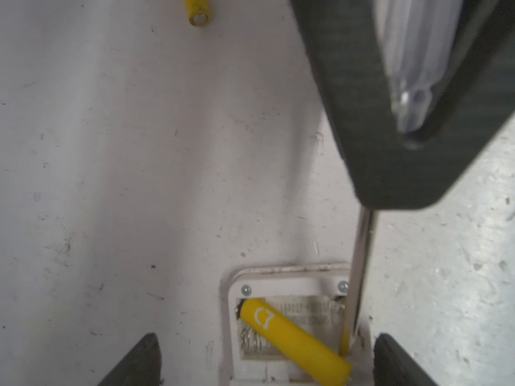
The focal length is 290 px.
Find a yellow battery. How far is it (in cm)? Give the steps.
Position in the image: (305, 350)
Opposite edges: (286, 356), (304, 331)
Span in the image = sqrt((304 - 286)^2 + (356 - 331)^2) = 31 px
True span ≈ 1.1 cm
Depth = focal length * true span / span in the image = 290 * 1.1 / 31 = 10.3 cm
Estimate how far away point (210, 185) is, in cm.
12.9
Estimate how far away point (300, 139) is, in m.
0.121
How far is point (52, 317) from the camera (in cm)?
14.4
